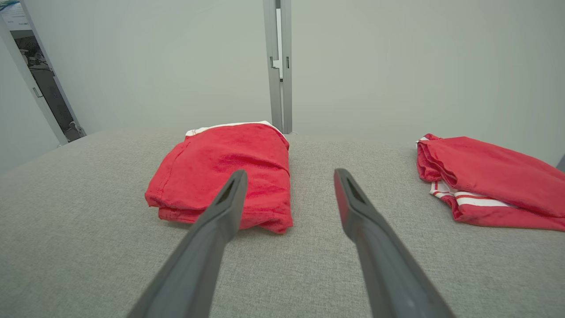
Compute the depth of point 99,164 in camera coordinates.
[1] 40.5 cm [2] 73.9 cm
[1] 40.5 cm
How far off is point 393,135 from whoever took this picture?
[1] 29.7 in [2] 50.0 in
[1] 29.7 in
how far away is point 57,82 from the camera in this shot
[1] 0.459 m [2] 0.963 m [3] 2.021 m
[2] 0.963 m
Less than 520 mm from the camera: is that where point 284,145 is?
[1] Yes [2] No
[1] Yes
